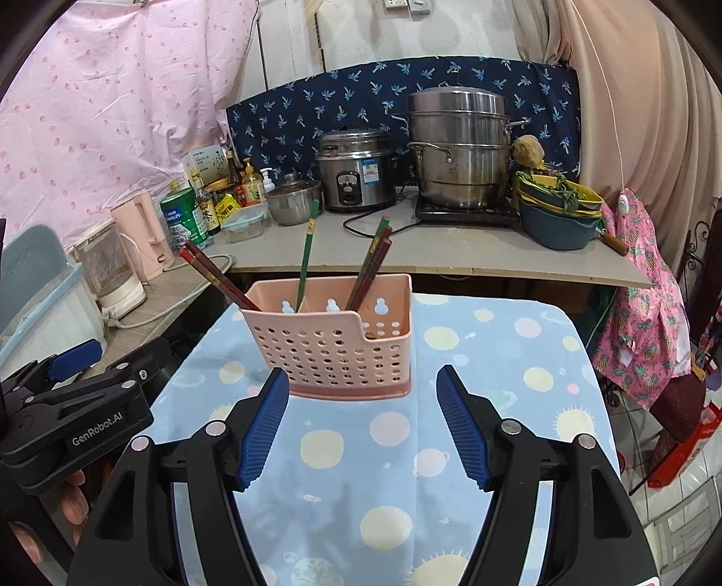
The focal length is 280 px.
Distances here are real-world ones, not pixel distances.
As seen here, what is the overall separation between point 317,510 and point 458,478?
15.2 centimetres

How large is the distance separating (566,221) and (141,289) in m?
1.00

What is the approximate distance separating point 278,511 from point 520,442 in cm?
27.9

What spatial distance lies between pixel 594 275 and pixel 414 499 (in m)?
0.57

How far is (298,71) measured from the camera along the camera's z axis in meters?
0.88

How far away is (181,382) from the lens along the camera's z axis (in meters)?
0.38

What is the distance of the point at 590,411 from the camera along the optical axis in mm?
262

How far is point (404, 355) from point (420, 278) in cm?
29.6

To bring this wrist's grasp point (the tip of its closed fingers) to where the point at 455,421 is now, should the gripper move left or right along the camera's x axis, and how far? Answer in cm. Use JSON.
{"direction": "right", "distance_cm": 3.3}

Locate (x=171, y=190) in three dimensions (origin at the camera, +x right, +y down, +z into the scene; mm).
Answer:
(-720, -422, 807)

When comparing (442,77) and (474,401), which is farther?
(442,77)

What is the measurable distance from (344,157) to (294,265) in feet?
1.22

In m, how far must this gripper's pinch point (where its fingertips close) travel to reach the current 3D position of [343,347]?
0.17

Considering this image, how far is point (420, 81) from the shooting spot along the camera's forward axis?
2.446 ft

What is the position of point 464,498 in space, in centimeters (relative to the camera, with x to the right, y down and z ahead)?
(10.5, 20.2, 22.3)

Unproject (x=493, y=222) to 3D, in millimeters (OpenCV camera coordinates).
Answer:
(341, -210, 653)

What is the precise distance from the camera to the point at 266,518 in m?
0.22

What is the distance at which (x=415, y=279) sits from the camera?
1.889ft

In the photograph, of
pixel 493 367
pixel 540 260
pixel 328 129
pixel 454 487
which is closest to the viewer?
pixel 454 487

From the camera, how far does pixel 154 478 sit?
0.171ft

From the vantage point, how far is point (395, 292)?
1.047 ft

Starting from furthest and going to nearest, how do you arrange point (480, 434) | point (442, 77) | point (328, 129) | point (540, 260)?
point (328, 129) → point (442, 77) → point (540, 260) → point (480, 434)

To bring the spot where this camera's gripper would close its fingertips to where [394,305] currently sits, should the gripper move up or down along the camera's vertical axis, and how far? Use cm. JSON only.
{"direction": "up", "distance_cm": 3.3}

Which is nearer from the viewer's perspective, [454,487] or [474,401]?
[474,401]

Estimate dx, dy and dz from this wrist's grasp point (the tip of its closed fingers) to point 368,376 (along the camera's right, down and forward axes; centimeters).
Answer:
(0.5, 5.1, 19.6)

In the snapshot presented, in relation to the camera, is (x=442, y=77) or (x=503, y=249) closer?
(x=503, y=249)

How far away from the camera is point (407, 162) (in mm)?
963
